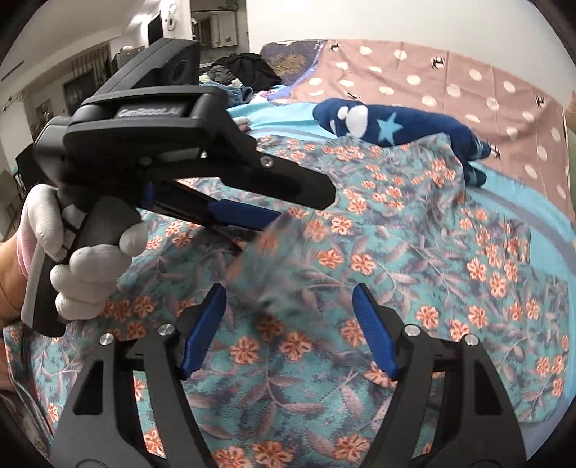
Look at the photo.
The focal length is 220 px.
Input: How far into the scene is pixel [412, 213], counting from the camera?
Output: around 176 mm
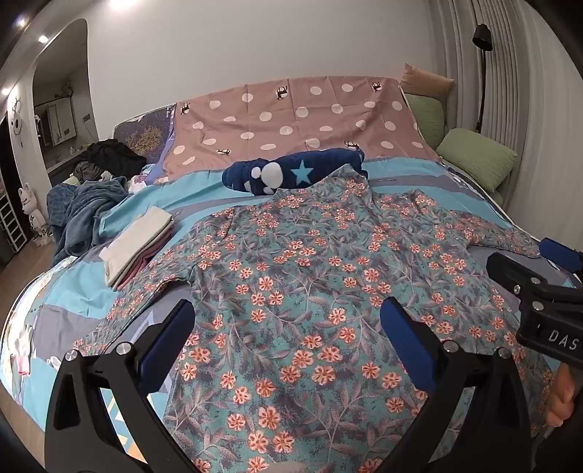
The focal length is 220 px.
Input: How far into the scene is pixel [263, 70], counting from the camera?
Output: around 1089 mm
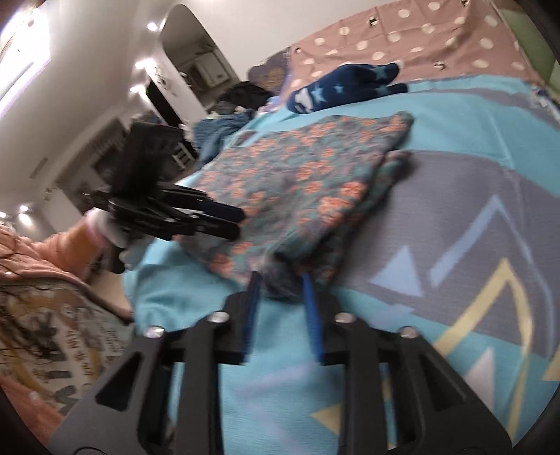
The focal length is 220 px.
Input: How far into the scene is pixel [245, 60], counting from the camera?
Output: around 1618 mm
